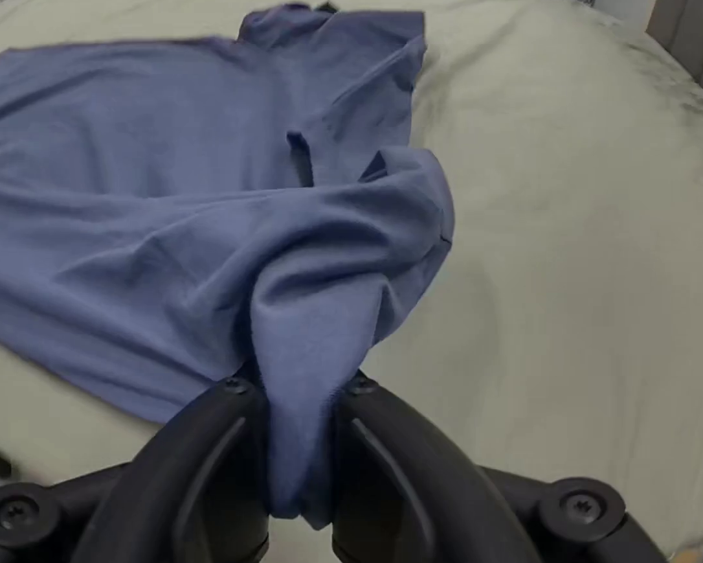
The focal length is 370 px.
(1) please estimate depth for the spot at x=563, y=116
Answer in a sentence.
Solution: Seen from the camera, the spot at x=563, y=116 lies at a depth of 0.339 meters.
(2) need distance the spot at x=346, y=219 to the spot at x=584, y=127
Answer in a sentence.
Solution: The straight-line distance between the spot at x=346, y=219 and the spot at x=584, y=127 is 0.365 meters.
(3) Give the depth of the spot at x=182, y=360 relative to the camera. Answer in a sentence.
Solution: The distance from the camera to the spot at x=182, y=360 comes out to 0.134 meters.
(4) How much distance separates the camera from the spot at x=571, y=240? Answer in a sentence.
Solution: The spot at x=571, y=240 has a depth from the camera of 0.251 meters.
(5) What's the as-the-crow-flies distance from the spot at x=563, y=116 to the spot at x=103, y=179? Answer in a sentence.
Solution: The vector from the spot at x=563, y=116 to the spot at x=103, y=179 has a length of 0.436 meters.
(6) Who's farther from the camera here, the spot at x=103, y=179 or the spot at x=346, y=219? Answer in a sentence.
Solution: Of the spot at x=103, y=179 and the spot at x=346, y=219, the more distant from the viewpoint is the spot at x=103, y=179.
(7) 0.6 meters — is the spot at x=498, y=129 closer than that to the camera? Reply YES or NO.
Solution: YES
(8) Say the depth of the spot at x=584, y=127. Answer in a sentence.
Solution: The range from the camera to the spot at x=584, y=127 is 0.336 meters.
